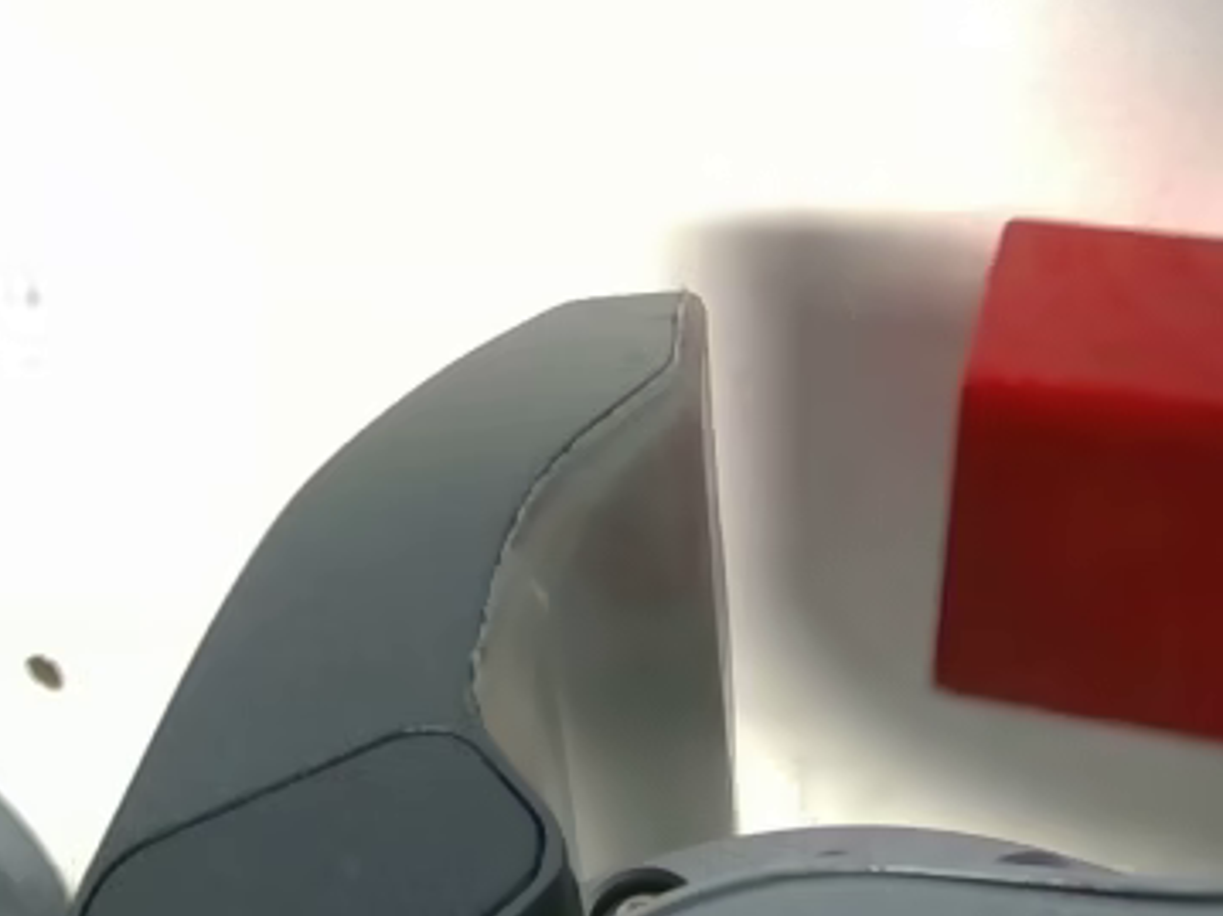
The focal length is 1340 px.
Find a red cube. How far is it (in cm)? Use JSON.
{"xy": [1177, 478], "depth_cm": 12.2}
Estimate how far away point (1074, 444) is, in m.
0.124
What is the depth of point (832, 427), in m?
0.178
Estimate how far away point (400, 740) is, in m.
0.075
